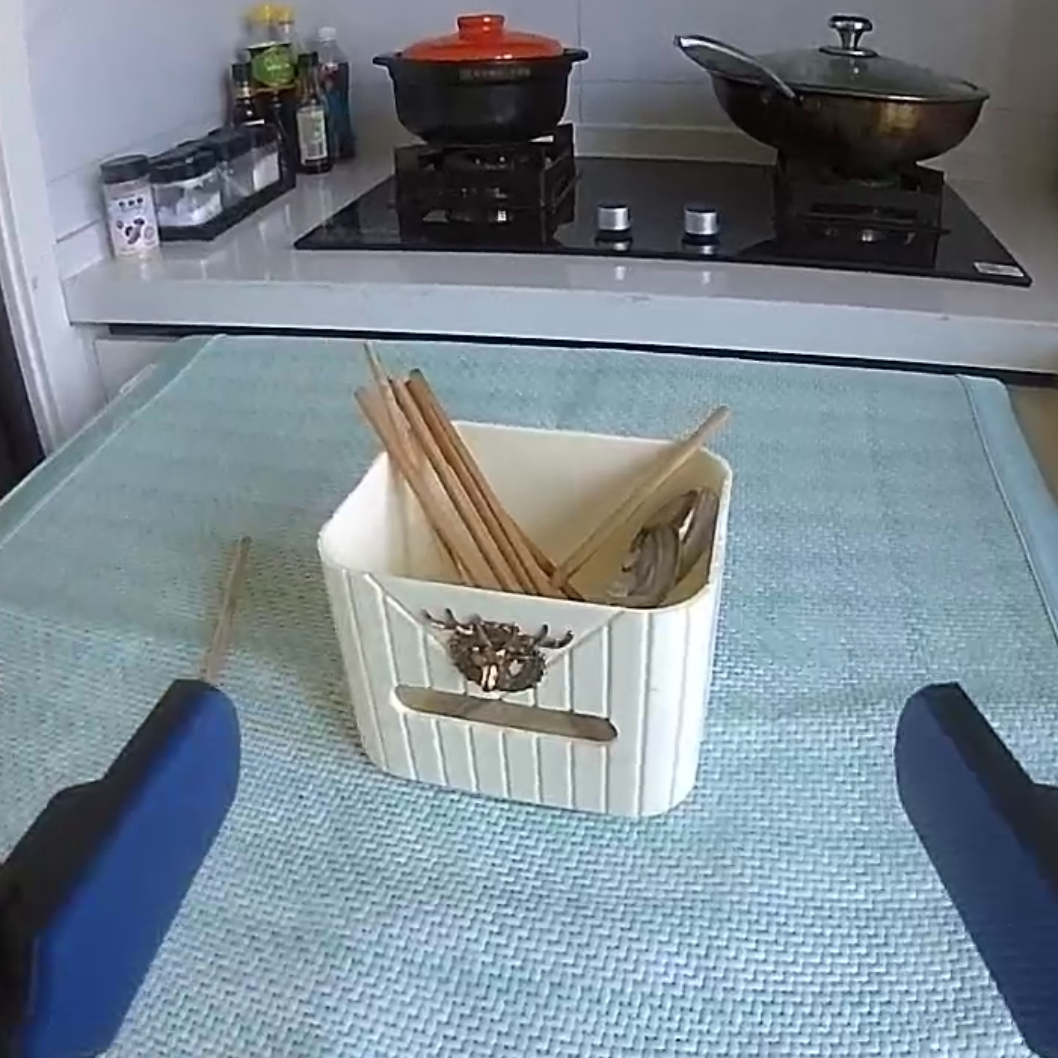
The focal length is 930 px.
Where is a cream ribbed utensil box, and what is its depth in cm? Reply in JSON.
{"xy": [498, 693], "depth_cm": 36.1}
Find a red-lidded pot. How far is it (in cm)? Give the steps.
Position in the image: (473, 88)
Opposite edges: (391, 79), (568, 79)
Span in the image = 568 − 391 = 177 px
Actual span ≈ 20.0 cm
Depth = focal length × actual span / span in the image = 930 × 20.0 / 177 = 105.1 cm
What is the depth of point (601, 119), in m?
1.28
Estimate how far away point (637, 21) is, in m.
1.20
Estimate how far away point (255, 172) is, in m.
1.10
